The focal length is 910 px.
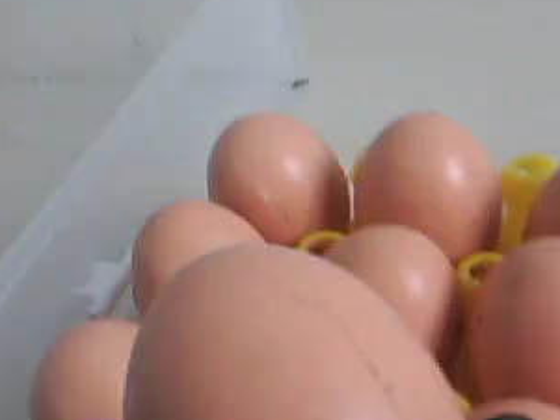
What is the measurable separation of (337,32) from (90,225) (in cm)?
20.5

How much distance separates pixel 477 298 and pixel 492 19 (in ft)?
0.779

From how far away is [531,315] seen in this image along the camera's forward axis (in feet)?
0.656

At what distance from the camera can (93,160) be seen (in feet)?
0.940

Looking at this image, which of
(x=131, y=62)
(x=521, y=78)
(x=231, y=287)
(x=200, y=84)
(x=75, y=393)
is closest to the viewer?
(x=231, y=287)

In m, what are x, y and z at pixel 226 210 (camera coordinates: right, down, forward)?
(-0.015, 0.000, 0.258)

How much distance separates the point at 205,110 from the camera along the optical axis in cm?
34.7

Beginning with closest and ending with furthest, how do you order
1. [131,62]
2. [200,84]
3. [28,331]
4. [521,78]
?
[28,331], [200,84], [521,78], [131,62]

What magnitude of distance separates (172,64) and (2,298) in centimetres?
11.3

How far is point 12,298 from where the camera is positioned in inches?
9.82

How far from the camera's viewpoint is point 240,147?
27.4 cm

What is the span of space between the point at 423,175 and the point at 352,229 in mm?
34

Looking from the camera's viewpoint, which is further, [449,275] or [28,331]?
[28,331]

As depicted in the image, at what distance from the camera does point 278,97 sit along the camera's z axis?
0.404 metres

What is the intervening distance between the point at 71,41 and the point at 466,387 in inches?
11.63

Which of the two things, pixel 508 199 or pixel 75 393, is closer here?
pixel 75 393

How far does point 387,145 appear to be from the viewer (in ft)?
0.843

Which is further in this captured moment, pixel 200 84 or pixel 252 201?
pixel 200 84

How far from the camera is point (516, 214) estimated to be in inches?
10.36

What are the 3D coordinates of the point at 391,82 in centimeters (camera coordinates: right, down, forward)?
(4.9, -5.6, 40.3)

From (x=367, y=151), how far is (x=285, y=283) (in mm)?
159

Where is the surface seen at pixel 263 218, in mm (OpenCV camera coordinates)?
(-5, 2, 270)

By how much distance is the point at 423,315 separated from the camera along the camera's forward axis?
217 mm
